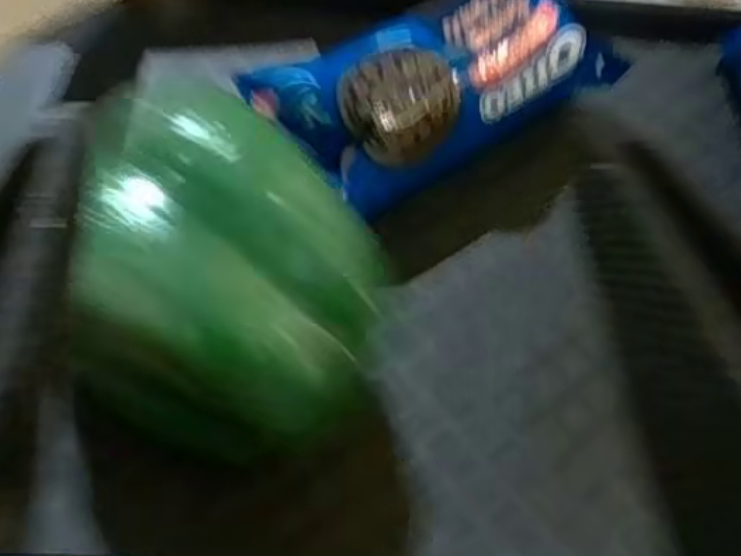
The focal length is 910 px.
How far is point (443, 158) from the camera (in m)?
0.267
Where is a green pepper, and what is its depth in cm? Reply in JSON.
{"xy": [231, 276], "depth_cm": 20.1}
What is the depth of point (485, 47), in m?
0.273
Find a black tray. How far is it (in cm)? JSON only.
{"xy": [587, 483], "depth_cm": 22.8}
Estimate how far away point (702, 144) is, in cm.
30.0
